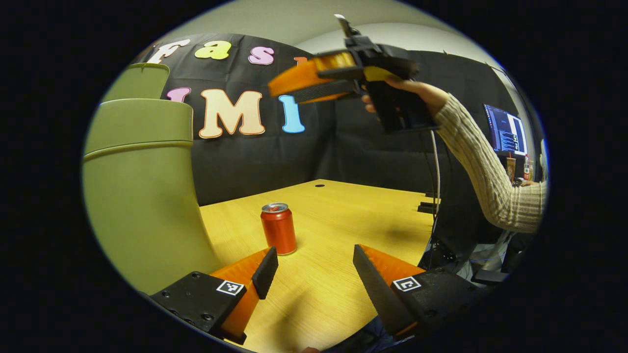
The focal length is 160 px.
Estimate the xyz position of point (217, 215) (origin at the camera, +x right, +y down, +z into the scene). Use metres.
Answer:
(-0.334, 0.143, 0.465)

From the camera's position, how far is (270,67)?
70.3 cm

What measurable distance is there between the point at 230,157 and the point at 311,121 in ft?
1.83

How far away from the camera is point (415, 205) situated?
0.44 meters

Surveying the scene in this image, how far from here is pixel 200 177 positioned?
546mm

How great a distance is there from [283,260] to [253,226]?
0.18 metres

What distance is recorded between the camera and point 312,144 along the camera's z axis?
0.96 m

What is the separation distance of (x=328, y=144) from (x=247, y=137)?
0.57 meters

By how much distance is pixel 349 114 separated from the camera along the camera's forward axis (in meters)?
0.96

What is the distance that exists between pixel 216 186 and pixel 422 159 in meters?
1.08

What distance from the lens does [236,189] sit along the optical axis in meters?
0.67

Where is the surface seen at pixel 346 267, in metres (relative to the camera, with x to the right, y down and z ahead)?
(0.056, 0.166, 0.219)

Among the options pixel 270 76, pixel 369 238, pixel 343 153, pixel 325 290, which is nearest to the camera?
pixel 325 290

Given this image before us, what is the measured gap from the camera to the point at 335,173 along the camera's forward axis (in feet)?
3.64

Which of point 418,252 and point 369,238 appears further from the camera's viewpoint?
point 369,238

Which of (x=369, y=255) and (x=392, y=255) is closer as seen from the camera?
(x=369, y=255)

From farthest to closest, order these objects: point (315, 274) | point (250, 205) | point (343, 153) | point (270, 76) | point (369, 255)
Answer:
point (343, 153)
point (270, 76)
point (250, 205)
point (315, 274)
point (369, 255)

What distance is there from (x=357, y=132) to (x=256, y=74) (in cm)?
75.7

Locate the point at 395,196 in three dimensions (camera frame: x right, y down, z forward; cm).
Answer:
(33.0, 7.4, 56.6)

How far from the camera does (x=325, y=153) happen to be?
1031mm

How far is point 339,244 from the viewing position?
0.970ft

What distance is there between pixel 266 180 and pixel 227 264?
58.3 centimetres
